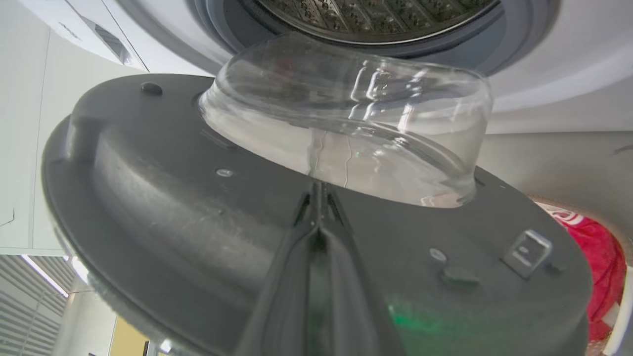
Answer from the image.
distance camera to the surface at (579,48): 20.7 centimetres
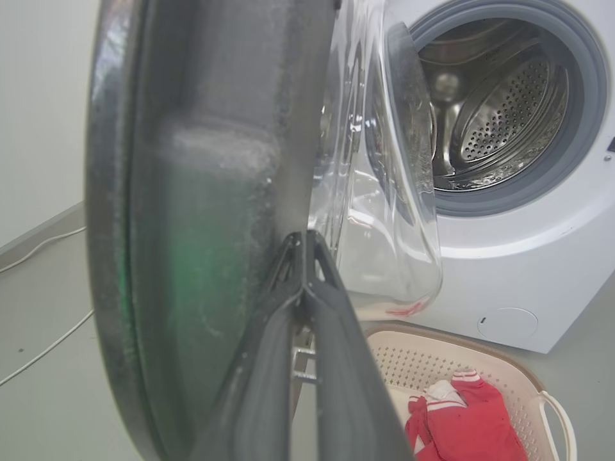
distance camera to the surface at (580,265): 54.1 centimetres
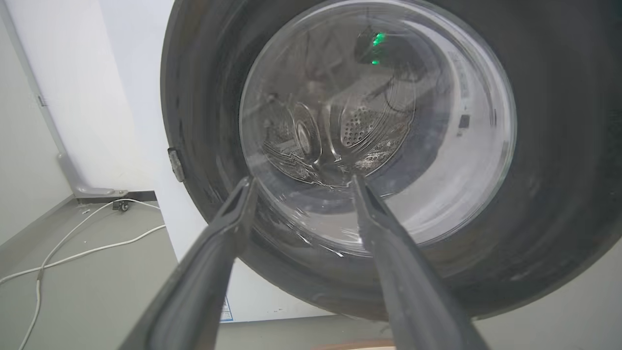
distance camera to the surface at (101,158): 94.1 centimetres
